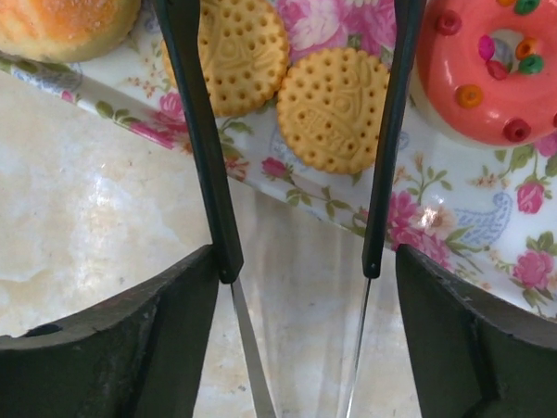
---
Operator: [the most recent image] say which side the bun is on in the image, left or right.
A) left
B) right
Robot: A) left
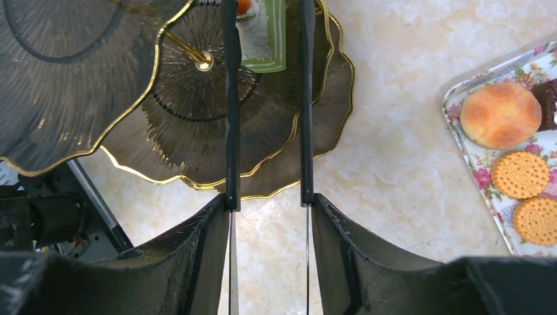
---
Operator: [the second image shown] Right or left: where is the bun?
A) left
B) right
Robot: B) right
